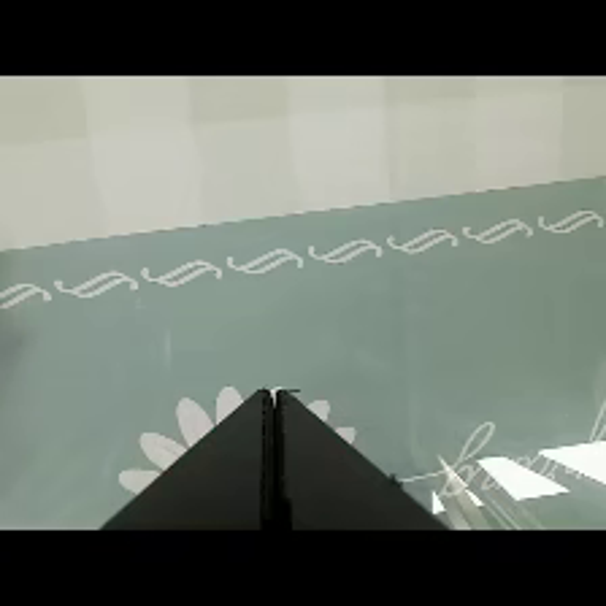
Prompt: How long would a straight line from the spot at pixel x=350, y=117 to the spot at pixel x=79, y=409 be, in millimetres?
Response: ~165 millimetres

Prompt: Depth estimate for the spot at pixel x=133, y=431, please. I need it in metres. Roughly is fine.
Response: ~0.28 metres

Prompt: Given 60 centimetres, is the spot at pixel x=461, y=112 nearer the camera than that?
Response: yes

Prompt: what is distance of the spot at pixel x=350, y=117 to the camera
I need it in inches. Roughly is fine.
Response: ~10 inches

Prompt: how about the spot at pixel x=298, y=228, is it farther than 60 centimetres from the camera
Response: no

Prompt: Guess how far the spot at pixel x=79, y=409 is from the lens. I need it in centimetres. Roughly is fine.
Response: ~27 centimetres

